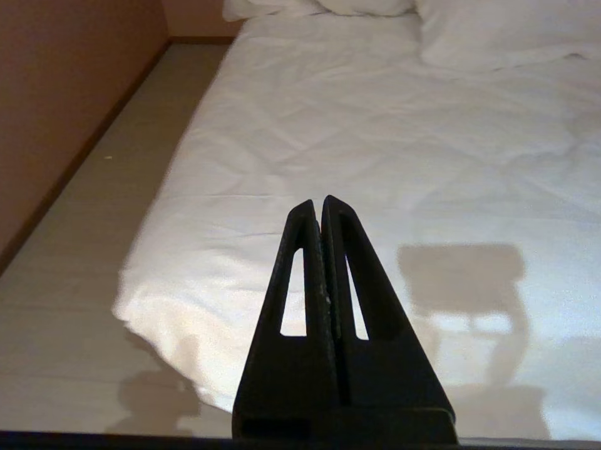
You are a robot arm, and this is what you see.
Q1. For the point at (113,115) and the point at (61,387), which is farther from the camera?
A1. The point at (113,115), by depth.

Q2. For the point at (546,392) and the point at (134,44), which is farther from the camera?
A2. The point at (134,44), by depth.

Q3. For the point at (136,227) and the point at (537,83), which is farther from the camera?
A3. The point at (136,227), by depth.

Q4. More than 220 centimeters between the camera and the point at (511,56)? Write 1 for yes and 0 for no.
A4. 0

